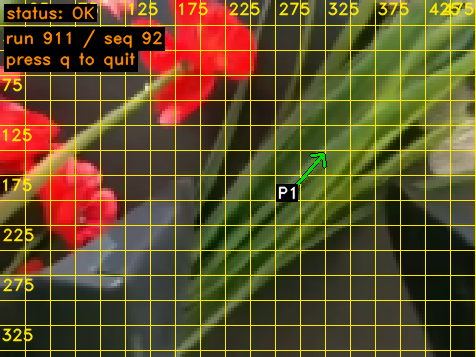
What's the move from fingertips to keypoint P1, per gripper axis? Right 0.002 metres / up 0.018 metres / back 0.011 metres.
